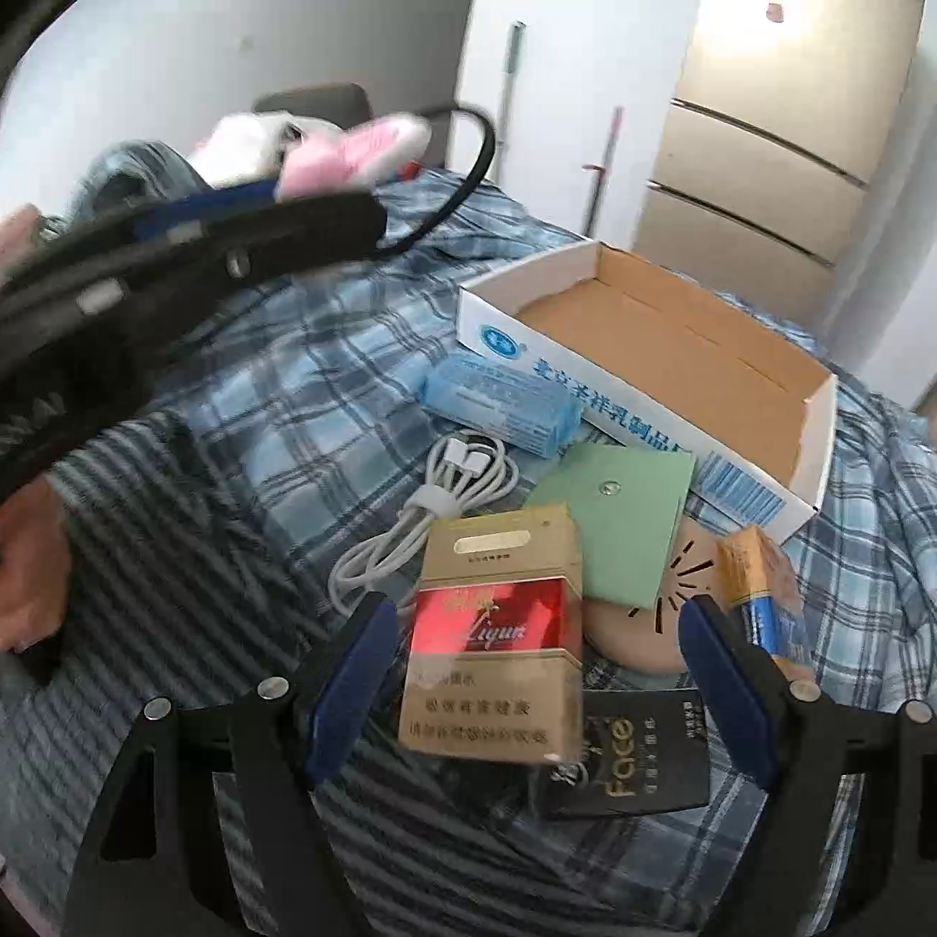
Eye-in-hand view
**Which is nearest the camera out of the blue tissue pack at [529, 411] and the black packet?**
the black packet

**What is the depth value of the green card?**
around 19.9 cm

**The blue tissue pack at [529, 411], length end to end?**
around 8.0 cm

